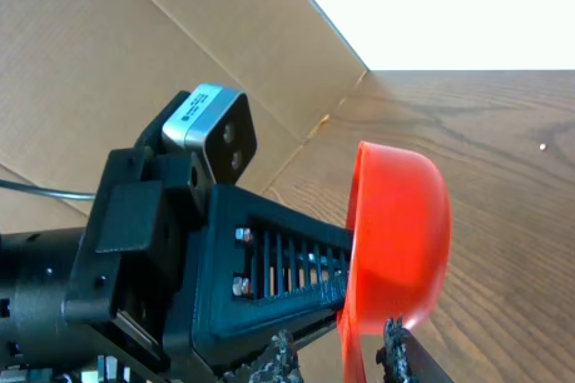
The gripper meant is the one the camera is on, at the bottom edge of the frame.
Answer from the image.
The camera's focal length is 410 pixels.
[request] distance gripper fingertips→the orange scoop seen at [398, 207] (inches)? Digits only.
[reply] 2.0
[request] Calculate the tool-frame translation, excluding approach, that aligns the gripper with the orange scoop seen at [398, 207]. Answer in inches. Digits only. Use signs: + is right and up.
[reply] 0.8, 1.0
